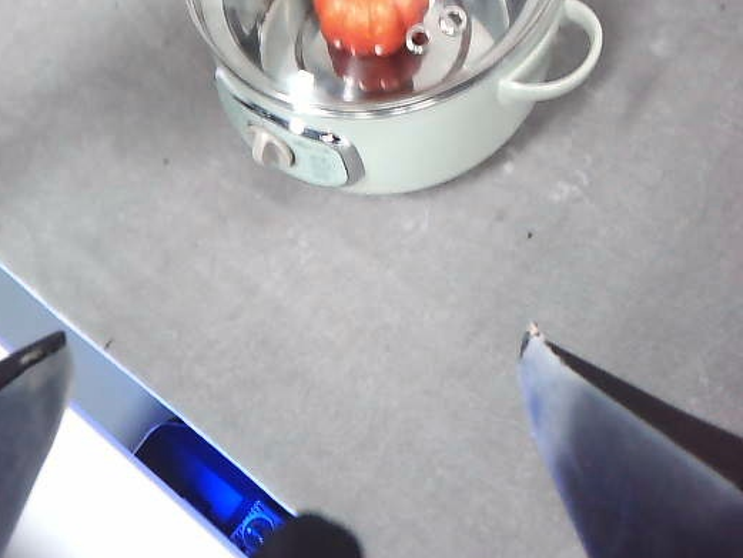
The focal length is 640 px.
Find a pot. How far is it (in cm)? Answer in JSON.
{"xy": [402, 156], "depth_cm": 42.0}
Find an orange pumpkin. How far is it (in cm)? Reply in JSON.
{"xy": [370, 2], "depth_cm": 44.3}
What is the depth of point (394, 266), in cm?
48.1
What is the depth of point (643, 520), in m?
0.094
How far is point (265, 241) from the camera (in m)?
0.507
